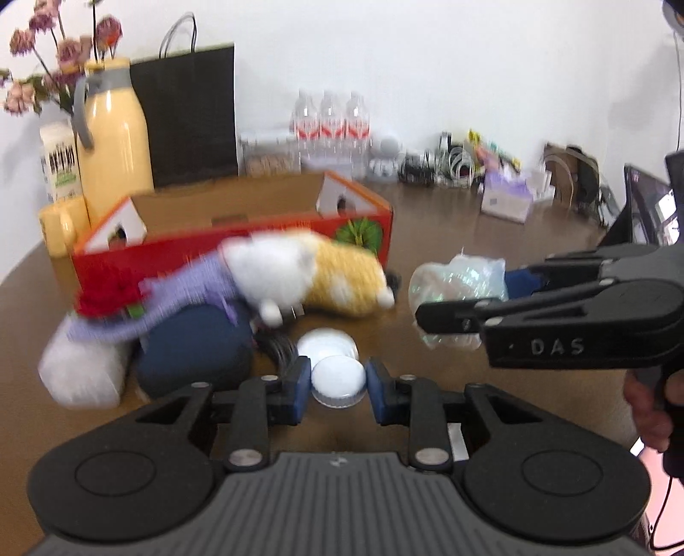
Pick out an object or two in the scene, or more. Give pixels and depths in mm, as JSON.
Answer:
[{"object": "white cap", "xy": [339, 379], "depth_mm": 131}]

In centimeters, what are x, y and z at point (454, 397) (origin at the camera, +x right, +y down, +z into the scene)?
(3.8, 3.7, 9.8)

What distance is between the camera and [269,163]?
599 mm

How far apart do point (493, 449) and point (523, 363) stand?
0.185 ft

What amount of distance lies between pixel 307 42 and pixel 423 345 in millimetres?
727

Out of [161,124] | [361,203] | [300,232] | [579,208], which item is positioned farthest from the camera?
[579,208]

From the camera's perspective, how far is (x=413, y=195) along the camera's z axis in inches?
25.52

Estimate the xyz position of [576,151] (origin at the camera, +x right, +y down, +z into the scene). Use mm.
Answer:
(905, -517, 894)

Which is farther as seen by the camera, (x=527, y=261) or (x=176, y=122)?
(x=176, y=122)

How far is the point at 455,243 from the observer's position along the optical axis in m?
0.43

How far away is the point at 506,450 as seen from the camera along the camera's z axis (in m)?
0.06

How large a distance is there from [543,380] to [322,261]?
0.647 ft

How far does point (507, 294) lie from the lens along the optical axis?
17.4 centimetres

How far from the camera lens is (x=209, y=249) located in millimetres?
268

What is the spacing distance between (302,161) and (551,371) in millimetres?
607

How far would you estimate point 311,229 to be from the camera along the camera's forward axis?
0.961 ft

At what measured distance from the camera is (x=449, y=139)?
804mm

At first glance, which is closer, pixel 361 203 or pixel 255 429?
pixel 255 429
